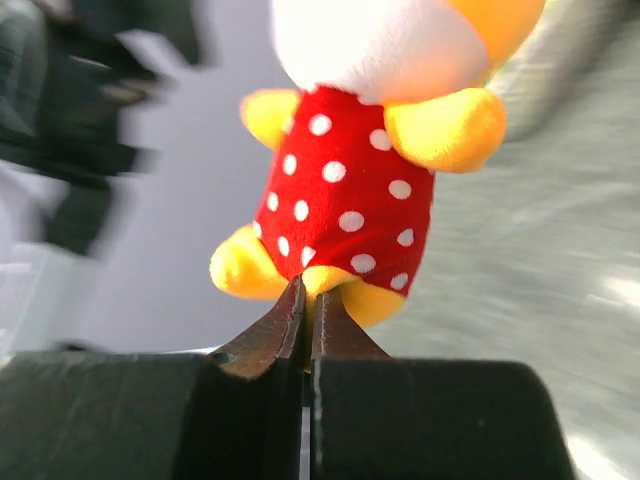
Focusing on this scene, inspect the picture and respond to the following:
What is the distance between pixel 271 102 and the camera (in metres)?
0.162

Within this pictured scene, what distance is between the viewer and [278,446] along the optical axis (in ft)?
0.214

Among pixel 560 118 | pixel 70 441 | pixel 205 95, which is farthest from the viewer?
pixel 205 95

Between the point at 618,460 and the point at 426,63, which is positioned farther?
the point at 618,460

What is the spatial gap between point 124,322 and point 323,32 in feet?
2.459

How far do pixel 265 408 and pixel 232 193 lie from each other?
71.2 cm

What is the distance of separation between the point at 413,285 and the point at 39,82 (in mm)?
456

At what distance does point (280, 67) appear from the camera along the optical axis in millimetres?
701

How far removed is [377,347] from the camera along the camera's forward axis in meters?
0.082

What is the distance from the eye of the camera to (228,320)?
79.9cm

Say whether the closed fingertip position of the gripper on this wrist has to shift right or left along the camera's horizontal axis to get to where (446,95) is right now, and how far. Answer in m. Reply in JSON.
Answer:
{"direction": "right", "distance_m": 0.042}

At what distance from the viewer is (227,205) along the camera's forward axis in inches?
29.03

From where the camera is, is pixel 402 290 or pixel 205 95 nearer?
pixel 402 290

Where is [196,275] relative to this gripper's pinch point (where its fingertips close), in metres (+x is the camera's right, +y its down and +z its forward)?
(-0.247, 0.054, 0.605)

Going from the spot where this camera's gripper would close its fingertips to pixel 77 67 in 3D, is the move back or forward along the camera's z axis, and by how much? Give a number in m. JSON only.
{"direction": "forward", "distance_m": 0.104}

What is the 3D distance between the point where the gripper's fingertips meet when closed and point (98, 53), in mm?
255

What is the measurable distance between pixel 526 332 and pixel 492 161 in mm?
234

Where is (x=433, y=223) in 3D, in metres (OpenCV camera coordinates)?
(0.151, -0.021, 0.562)

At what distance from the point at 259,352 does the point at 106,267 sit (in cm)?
73.5

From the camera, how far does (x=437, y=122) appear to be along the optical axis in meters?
0.117

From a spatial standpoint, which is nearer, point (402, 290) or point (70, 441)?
point (70, 441)

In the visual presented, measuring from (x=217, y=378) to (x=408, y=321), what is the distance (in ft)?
1.668

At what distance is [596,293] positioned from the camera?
0.328 meters

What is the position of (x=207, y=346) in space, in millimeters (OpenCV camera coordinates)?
(-245, 221, 799)

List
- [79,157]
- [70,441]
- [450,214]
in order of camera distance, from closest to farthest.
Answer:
1. [70,441]
2. [79,157]
3. [450,214]

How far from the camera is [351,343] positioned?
8.5 cm

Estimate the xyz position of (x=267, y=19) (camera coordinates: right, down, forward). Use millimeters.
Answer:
(-104, -379, 676)
